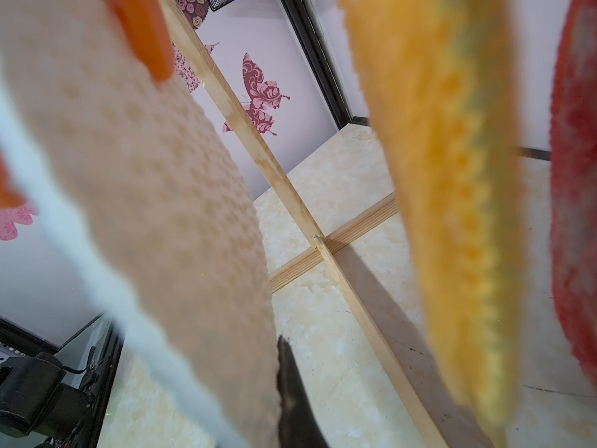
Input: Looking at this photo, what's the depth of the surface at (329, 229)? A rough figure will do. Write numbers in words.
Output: Forty-two centimetres
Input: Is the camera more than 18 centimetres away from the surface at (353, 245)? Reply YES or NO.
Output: YES
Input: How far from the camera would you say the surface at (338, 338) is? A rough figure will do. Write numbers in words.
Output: Thirty centimetres
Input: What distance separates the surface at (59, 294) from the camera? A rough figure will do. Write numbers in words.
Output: Sixty centimetres
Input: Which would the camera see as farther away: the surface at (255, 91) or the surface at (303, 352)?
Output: The surface at (255, 91)
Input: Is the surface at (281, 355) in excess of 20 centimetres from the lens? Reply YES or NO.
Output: NO
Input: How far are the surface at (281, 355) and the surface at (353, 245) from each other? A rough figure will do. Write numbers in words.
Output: Thirty centimetres
